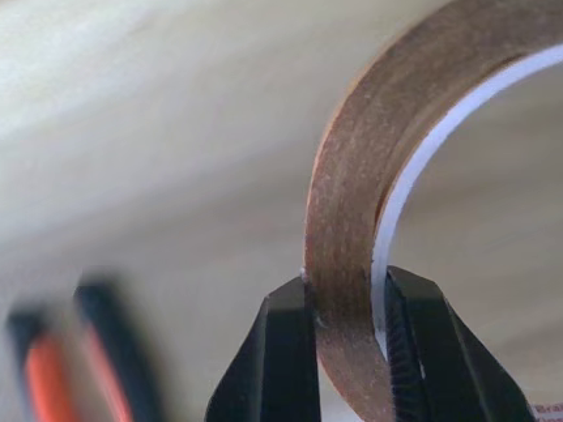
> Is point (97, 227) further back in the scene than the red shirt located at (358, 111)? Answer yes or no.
This photo doesn't show any red shirt.
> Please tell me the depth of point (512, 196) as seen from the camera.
13.9cm.
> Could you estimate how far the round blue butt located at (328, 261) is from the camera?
I'd need a view that shows the round blue butt, and this one doesn't.
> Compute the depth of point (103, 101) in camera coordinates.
19.0cm.
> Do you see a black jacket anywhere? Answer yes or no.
No.
